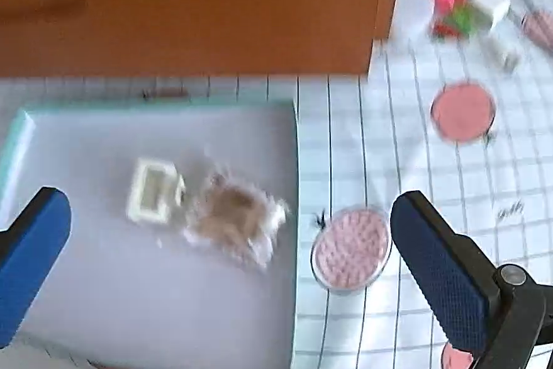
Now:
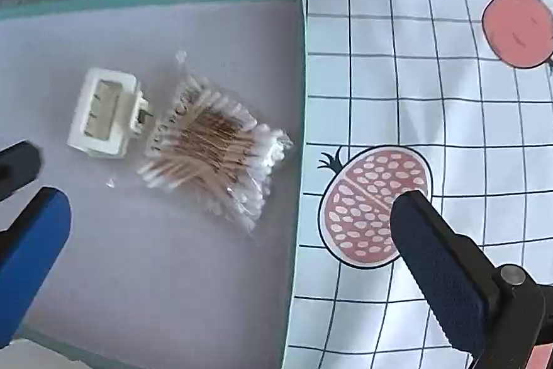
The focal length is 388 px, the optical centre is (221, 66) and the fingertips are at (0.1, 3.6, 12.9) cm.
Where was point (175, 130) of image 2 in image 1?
[208, 204]
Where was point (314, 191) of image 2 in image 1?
[307, 241]
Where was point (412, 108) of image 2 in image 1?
[376, 179]
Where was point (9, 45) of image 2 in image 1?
[60, 134]
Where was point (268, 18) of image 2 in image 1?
[270, 120]
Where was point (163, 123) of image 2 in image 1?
[199, 200]
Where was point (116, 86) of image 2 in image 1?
[160, 172]
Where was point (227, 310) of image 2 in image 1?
[248, 329]
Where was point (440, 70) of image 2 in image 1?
[397, 151]
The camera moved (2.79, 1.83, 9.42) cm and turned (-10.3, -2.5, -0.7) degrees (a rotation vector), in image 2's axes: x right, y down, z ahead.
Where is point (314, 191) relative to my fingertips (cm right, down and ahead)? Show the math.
Match in image 1: (307, 241)
Lens distortion: too large to triangulate
Depth ≈ 20.9 cm
Right of the camera ≈ 5.4 cm
Down from the camera ≈ 7.1 cm
Offset = (right, down, depth) - fingertips = (5.4, 7.1, 20.9) - (0.1, 3.6, 12.9) = (5.3, 3.5, 8.0) cm
Between the fingers? no
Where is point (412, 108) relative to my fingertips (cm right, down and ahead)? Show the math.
Match in image 1: (376, 179)
Lens distortion: significant, but it mostly cancels in the depth
Corrected for the turn = (376, 179) rotated by (10.3, 2.5, 0.7) degrees = (389, 110)
Parallax in x = 389 - 412 = -23 px
Pixels from centre = 389 - 221 = 168 px
Depth = (focal length · move right - pixels from centre · move ahead) / parallax = (388 · 2.79 - 168 · 9.42) / (-23) = (1082.52 - 1582.56) / (-23) = -500.04 / (-23) = 21.7 cm
Right of the camera ≈ 11.8 cm
Down from the camera ≈ 2.6 cm
Offset = (right, down, depth) - fingertips = (11.8, 2.6, 21.7) - (0.1, 3.6, 12.9) = (11.7, -1.0, 8.8) cm
Between the fingers? no
